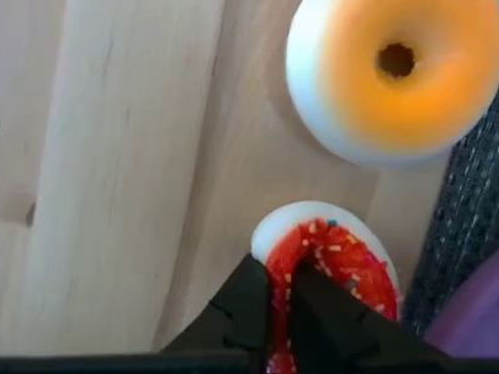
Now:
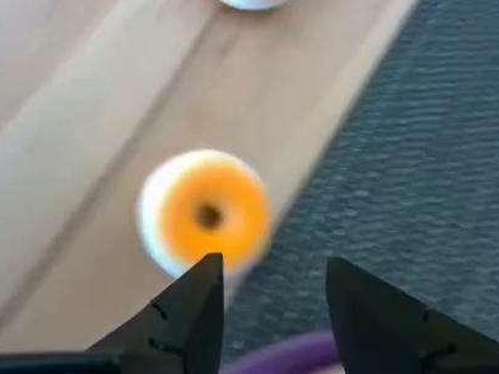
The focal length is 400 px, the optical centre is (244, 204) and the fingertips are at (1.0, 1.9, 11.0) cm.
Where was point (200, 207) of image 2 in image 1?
[382, 49]
